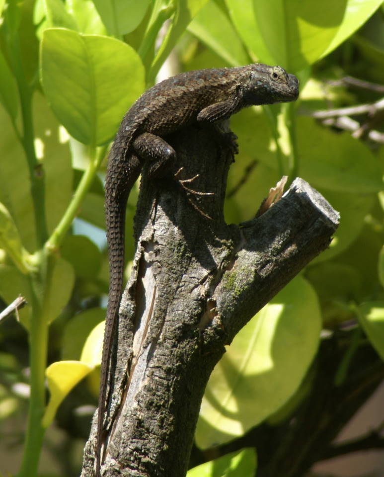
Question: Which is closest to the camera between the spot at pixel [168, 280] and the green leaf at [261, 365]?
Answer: spot at pixel [168, 280]

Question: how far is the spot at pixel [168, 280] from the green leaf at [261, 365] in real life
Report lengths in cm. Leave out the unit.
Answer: 6.4

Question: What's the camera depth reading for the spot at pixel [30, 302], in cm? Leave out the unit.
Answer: 28.2

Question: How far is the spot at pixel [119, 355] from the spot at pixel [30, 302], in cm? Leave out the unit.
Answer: 4.4

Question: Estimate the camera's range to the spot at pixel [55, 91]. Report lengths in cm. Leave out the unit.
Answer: 27.6

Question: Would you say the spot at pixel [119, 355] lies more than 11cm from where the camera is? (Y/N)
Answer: Y

